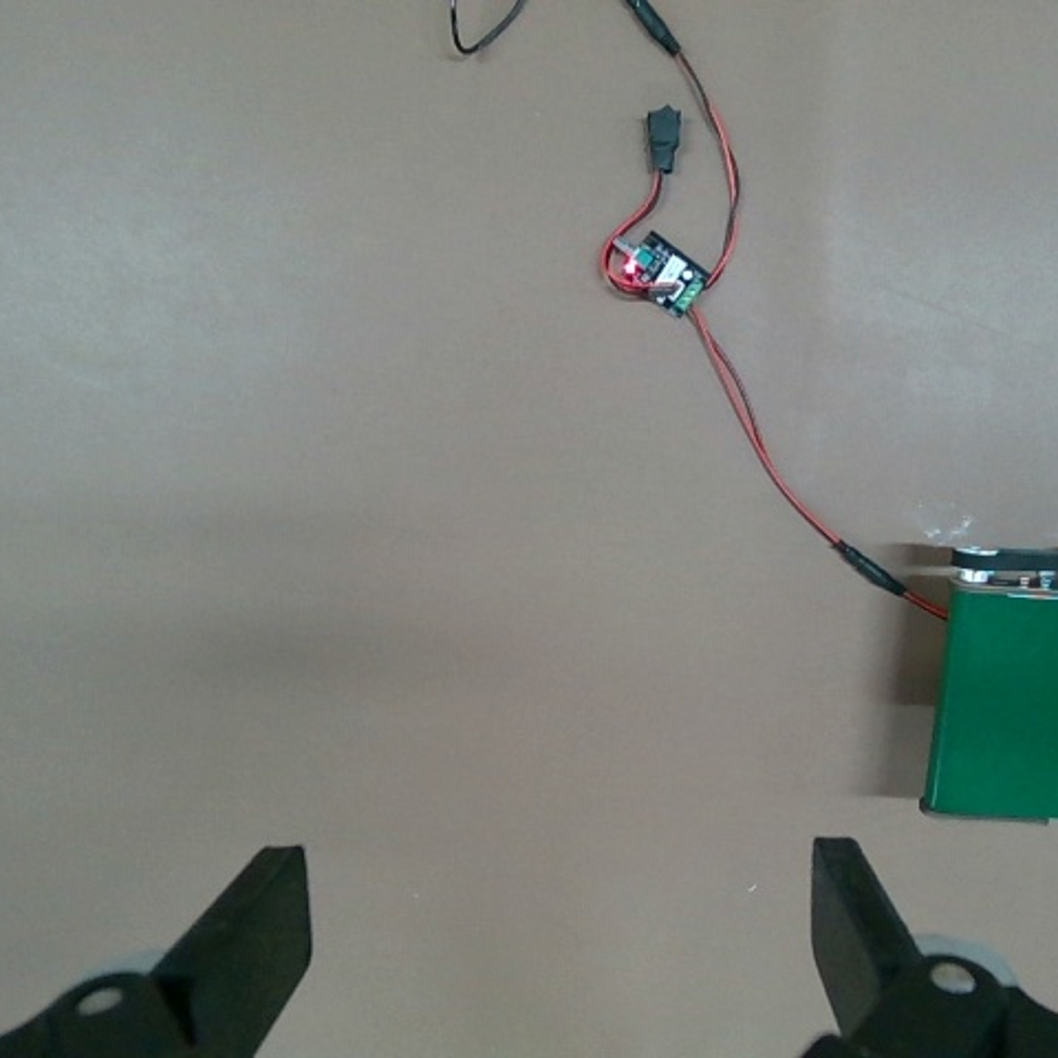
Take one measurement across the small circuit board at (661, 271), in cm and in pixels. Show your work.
Actual size ≈ 4.8 cm
Endpoints: (636, 252), (695, 298)
Size in the image = √((695 − 636)² + (298 − 252)²) = 75 px
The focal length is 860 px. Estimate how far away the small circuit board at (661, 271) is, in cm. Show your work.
Distance from the camera = focal length × actual size ÷ size in the image = 860 × 4.8 ÷ 75 = 55.0 cm
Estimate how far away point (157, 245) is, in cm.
55.6
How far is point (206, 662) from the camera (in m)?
0.60
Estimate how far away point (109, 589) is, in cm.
59.3
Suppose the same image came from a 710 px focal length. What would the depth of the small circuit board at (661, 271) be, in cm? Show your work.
Distance from the camera = focal length × actual size ÷ size in the image = 710 × 4.8 ÷ 75 = 45.4 cm
